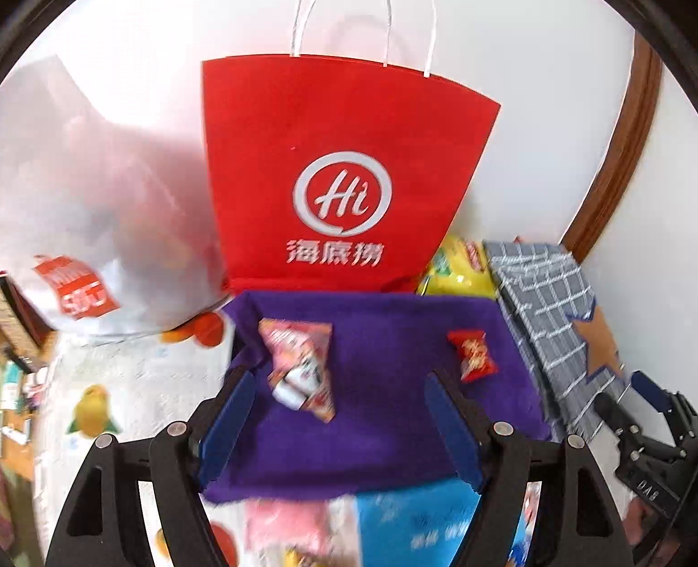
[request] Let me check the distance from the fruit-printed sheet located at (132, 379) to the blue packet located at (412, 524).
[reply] ~0.305 m
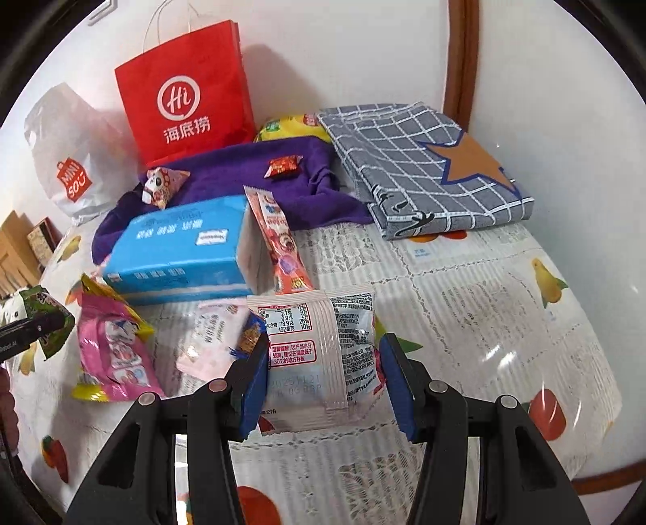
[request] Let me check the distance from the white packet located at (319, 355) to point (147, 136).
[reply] ~0.487 m
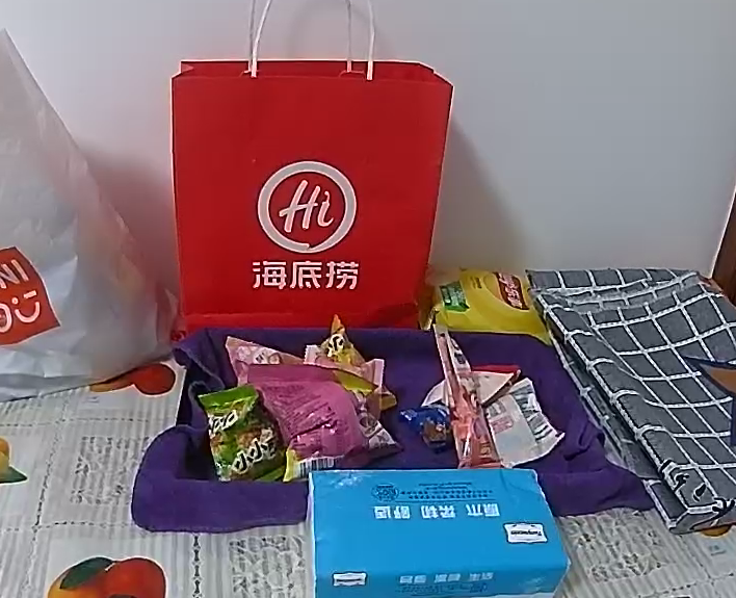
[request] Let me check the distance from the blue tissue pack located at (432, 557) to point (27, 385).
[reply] ~0.403 m
